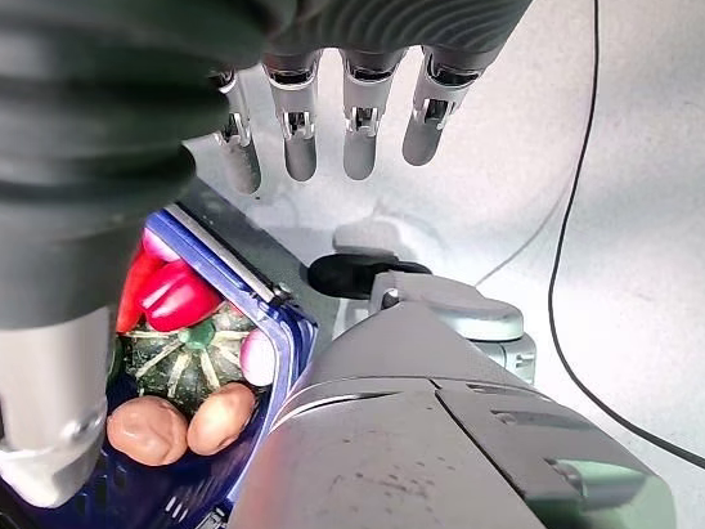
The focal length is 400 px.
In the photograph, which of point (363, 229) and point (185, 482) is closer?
point (185, 482)

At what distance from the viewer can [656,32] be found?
2.100ft

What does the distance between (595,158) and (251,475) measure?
69.9cm

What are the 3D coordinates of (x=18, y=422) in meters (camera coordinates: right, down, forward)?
(-0.058, 0.027, 0.066)

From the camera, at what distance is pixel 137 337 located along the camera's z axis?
501 millimetres

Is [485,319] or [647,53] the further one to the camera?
[647,53]

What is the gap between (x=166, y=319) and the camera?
46.5cm

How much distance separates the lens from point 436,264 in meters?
0.678

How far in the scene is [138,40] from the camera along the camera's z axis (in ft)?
0.137

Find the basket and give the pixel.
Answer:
(232, 268)

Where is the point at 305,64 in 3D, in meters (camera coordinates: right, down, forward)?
(-0.013, -0.056, 0.114)

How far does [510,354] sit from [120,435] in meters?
0.435

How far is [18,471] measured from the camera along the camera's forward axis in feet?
0.243

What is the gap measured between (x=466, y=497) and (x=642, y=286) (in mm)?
704

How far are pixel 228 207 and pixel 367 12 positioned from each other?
65.7 centimetres

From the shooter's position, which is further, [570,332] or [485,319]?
[570,332]

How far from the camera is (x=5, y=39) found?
3.5 cm

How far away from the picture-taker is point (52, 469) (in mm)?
77
